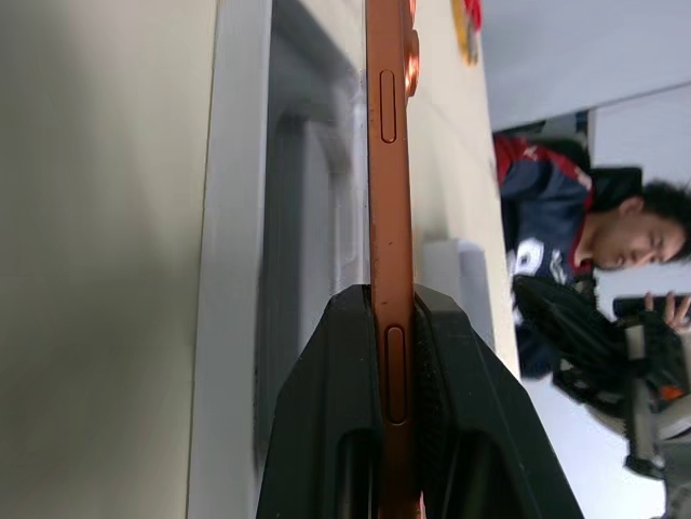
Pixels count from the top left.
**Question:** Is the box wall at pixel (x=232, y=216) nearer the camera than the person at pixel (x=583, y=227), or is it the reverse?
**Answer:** box wall

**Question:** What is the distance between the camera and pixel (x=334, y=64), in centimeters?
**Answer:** 20.2

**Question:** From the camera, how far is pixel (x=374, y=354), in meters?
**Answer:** 0.066

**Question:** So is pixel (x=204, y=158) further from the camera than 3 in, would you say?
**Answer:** yes

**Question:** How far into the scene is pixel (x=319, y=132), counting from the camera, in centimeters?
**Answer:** 18.8

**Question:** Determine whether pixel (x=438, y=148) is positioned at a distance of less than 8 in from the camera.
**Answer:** no

